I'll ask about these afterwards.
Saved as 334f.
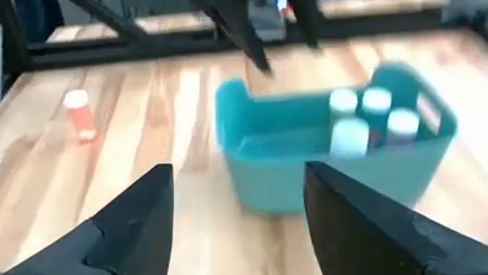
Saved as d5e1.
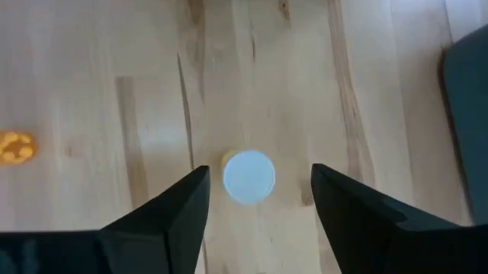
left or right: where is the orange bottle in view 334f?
left

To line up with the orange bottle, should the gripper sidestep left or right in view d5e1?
left

